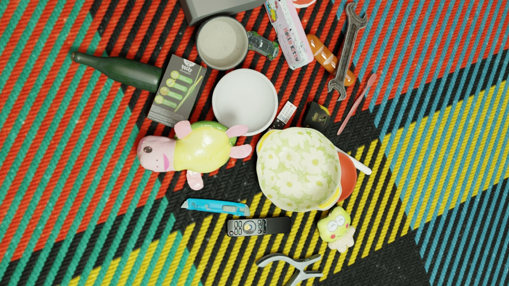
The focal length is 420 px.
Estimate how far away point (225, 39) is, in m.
0.879
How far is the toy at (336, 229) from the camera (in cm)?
101.1
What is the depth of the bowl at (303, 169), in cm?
95.0
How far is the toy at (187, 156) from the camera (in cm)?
88.0
